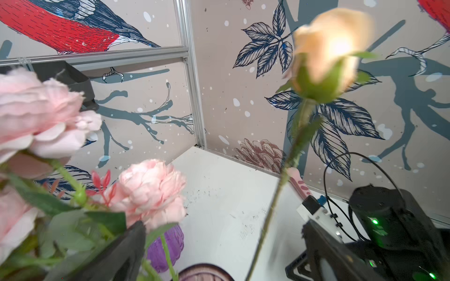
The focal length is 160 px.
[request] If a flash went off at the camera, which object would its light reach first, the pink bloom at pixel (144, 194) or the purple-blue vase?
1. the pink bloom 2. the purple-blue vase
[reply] 1. the pink bloom
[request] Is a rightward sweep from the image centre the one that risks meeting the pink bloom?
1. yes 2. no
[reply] 2. no
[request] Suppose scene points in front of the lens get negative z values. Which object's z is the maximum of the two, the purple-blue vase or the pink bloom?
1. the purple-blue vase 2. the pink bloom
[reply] 2. the pink bloom
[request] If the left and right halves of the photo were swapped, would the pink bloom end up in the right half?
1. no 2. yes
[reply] 2. yes
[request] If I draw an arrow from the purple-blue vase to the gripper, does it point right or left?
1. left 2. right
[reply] 2. right
